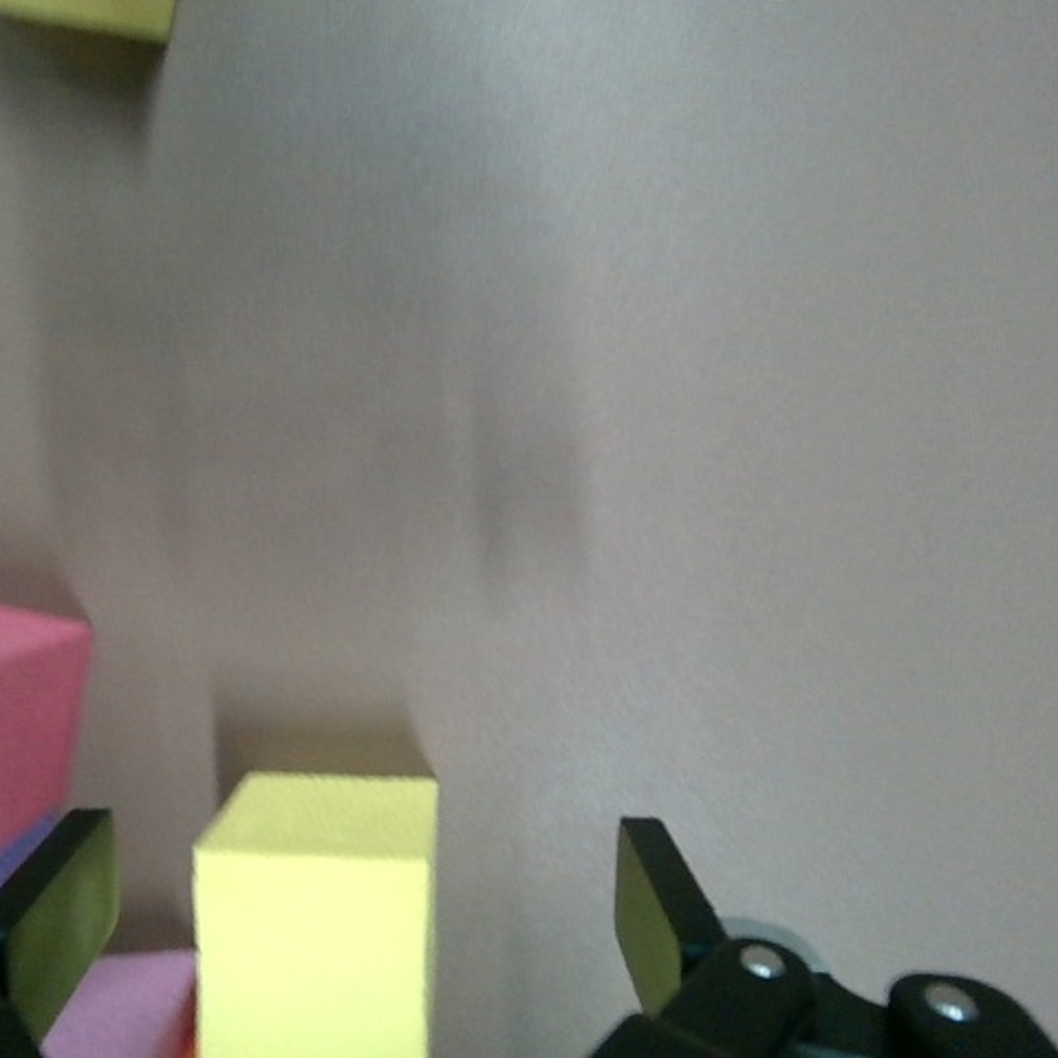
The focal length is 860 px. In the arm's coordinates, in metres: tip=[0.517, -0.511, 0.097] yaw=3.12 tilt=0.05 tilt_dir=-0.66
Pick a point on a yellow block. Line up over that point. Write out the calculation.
Yellow block: at (314, 865)
Going straight down, the gripper lands at: (403, 716)
Offset right in the picture ~ -0.017 m
Offset up in the picture ~ -0.016 m
Picture right, in the arm's axes = (cos(yaw), sin(yaw)) = (cos(3.12), sin(3.12)) = (-1.000, 0.022)
Picture up, in the arm's axes = (-sin(yaw), cos(yaw)) = (-0.022, -1.000)
Move = offset right * picture right + offset up * picture up = -0.017 * (-1.000, 0.022) + (-0.016) * (-0.022, -1.000) = (0.017, 0.016) m
New position = tip + move = (0.517, -0.511) + (0.017, 0.016) = (0.534, -0.495) m
Length of the move = sqrt(0.017**2 + 0.016**2) = 0.023 m
Already lined up (within 0.02 m)? 0.023 >= 0.02, so no
